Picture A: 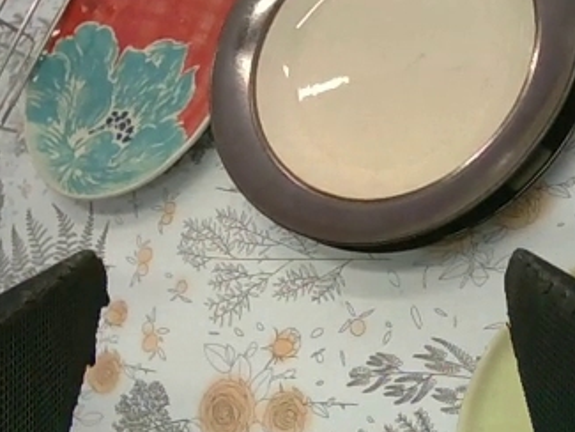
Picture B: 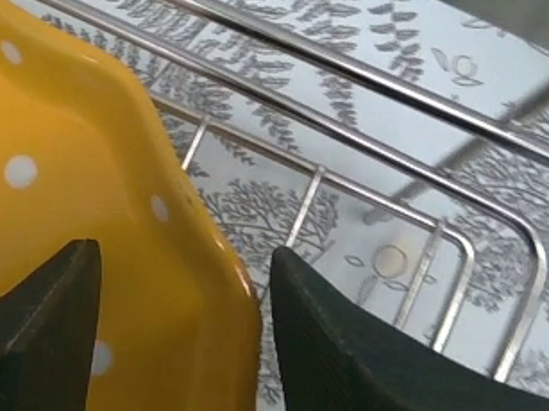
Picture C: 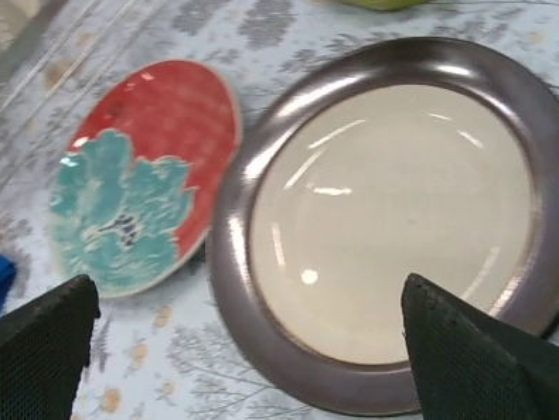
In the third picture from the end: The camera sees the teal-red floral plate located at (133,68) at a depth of 53 centimeters.
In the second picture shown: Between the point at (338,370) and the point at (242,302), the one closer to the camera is the point at (338,370).
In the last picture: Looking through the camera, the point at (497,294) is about 28 centimeters away.
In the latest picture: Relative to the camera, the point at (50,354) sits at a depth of 11 centimeters.
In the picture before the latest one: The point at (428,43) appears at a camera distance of 20 centimeters.
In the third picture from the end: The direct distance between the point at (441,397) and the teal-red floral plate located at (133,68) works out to 33 centimeters.
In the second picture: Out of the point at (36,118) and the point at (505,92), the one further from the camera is the point at (505,92).
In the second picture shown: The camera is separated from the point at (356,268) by 19 centimeters.
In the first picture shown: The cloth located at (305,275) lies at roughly 41 centimeters from the camera.
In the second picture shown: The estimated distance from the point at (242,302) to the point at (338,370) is 6 centimeters.
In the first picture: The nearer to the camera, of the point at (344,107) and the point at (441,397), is the point at (441,397).
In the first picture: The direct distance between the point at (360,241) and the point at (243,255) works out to 11 centimeters.
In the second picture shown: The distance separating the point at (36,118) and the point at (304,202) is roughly 8 centimeters.
